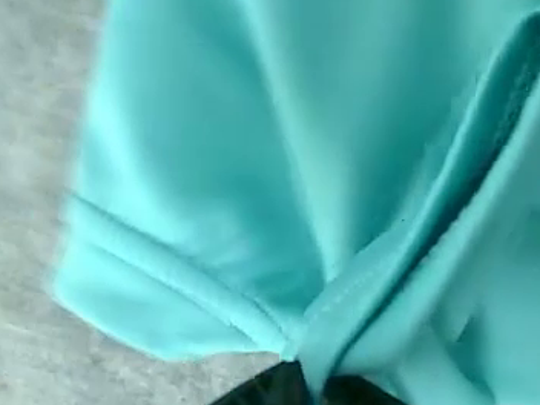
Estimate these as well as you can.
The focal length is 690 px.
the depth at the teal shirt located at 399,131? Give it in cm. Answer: Approx. 17.2 centimeters.
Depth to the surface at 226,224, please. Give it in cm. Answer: Approx. 18.7 centimeters.
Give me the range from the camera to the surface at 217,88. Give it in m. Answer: Approx. 0.187 meters.
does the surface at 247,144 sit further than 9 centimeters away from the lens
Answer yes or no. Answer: Yes.
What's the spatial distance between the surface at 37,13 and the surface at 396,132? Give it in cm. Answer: Approx. 11.4 centimeters.
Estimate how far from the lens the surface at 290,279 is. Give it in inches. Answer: Approx. 7.2 inches.
